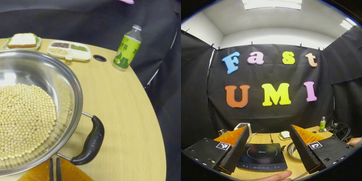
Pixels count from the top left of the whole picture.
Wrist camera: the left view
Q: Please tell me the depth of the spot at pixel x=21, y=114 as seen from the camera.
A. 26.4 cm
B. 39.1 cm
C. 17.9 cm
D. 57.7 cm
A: C
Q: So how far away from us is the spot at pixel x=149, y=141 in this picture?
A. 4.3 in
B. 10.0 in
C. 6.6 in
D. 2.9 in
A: B
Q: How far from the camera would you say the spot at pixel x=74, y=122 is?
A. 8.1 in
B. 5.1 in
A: B
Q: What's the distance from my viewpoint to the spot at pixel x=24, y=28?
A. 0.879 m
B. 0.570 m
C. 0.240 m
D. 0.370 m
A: B
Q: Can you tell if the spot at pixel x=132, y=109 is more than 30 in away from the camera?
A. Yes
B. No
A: B
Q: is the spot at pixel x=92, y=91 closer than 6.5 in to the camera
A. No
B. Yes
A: A
